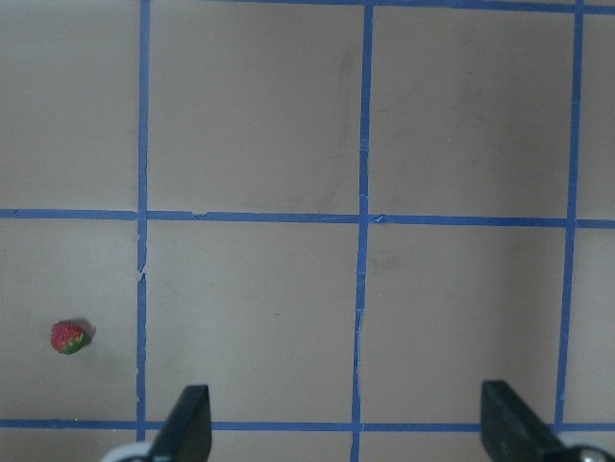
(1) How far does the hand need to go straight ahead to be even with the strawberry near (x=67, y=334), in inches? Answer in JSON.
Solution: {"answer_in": 11.9}
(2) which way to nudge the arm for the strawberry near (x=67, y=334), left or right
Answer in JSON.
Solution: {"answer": "left"}
